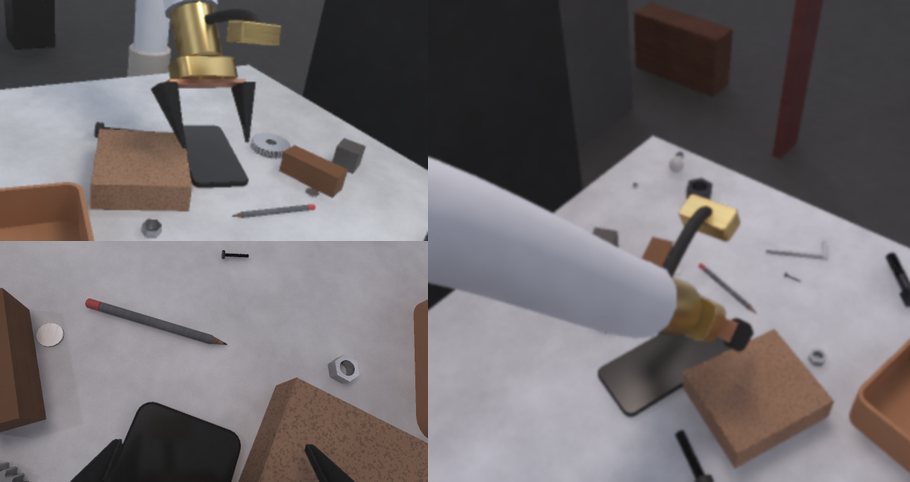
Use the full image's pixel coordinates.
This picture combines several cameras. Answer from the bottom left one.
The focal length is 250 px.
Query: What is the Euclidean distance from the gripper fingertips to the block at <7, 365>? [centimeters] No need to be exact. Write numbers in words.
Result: thirteen centimetres
